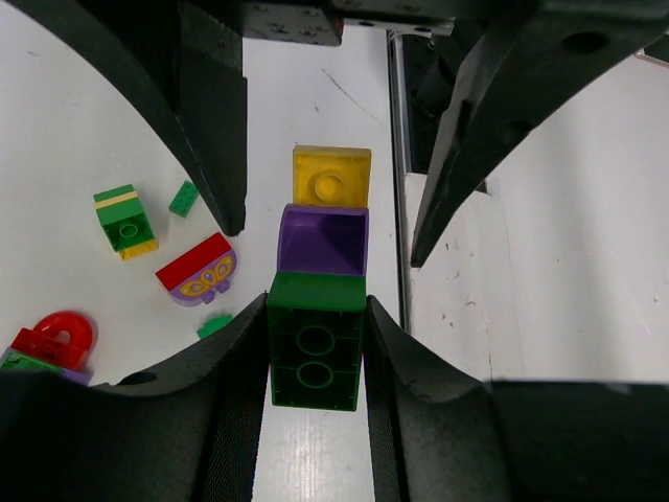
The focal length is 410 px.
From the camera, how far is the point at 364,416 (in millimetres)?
378

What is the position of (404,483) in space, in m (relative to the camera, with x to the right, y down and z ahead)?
(0.012, 0.039, 0.069)

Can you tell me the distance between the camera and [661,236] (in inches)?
22.67

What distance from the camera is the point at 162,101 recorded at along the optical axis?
112mm

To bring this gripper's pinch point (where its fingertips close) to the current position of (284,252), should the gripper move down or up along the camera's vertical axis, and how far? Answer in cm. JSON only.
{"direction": "up", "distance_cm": 1.8}

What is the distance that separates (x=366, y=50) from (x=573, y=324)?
1.388ft

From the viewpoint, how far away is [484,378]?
42.2 cm

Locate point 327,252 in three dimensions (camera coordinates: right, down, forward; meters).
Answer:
(-0.002, 0.000, 0.148)

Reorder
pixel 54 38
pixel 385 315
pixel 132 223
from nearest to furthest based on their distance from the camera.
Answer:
pixel 385 315 < pixel 132 223 < pixel 54 38

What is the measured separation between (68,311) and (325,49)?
1.289ft

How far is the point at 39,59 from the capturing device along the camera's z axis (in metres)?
0.386

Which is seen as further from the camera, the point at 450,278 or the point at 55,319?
the point at 450,278

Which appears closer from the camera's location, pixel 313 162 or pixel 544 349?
pixel 313 162

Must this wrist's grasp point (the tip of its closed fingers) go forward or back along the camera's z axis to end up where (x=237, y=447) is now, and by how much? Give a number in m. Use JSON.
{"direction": "back", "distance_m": 0.056}

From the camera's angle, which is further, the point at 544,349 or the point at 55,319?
the point at 544,349

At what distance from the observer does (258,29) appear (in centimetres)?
14.1

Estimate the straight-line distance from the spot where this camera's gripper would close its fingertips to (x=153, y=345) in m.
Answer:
0.251

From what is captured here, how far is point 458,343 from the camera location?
0.423 m

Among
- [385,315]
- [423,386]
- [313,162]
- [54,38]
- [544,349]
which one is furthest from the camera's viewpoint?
[544,349]

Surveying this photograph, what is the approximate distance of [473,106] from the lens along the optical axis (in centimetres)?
9.7

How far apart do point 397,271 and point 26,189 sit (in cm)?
35.2

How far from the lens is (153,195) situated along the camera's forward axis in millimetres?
381

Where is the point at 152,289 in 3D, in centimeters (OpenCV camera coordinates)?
(-15.9, 3.1, 35.7)

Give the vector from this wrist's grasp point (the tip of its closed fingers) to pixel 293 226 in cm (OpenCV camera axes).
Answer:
(-0.9, -2.8, 0.5)

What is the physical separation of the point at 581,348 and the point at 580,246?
0.135 m

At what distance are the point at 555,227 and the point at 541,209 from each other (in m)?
0.029

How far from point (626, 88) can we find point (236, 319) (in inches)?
30.97
